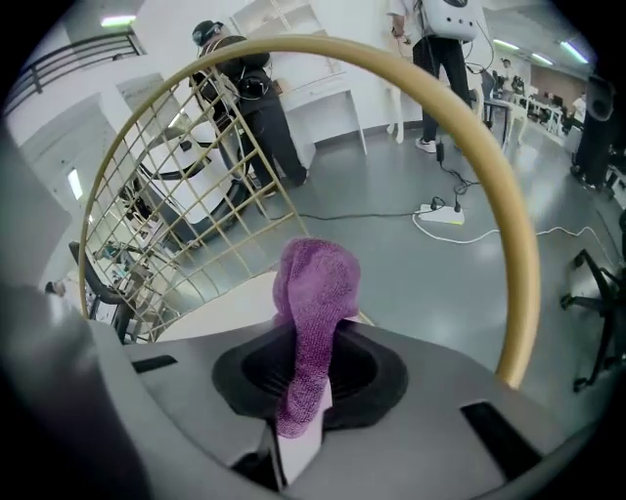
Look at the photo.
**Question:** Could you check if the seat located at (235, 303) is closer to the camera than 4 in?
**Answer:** No

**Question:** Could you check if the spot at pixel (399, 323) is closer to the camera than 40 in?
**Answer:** Yes

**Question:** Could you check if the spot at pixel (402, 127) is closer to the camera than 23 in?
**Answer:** No

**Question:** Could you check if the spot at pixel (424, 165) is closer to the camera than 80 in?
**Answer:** Yes

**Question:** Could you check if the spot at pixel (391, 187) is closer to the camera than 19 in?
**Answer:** No

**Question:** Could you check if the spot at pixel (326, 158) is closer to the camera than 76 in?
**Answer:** Yes

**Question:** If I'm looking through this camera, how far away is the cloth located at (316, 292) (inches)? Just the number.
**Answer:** 3.6

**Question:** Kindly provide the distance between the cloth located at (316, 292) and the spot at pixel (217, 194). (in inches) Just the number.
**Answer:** 60.6

